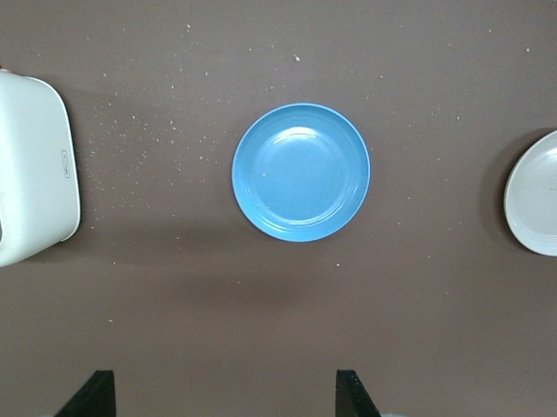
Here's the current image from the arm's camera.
> How far forward is the blue plate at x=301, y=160, measured from the fingertips along where the gripper points?
1. 39.8 centimetres 2. 19.5 centimetres
1.
> up or down in the picture so the gripper points at the blue plate
1. up 2. down
1.
> How far laterally do the gripper fingers have to travel to be aligned with the blue plate?
1. 8.4 centimetres left 2. 8.4 centimetres right
2.
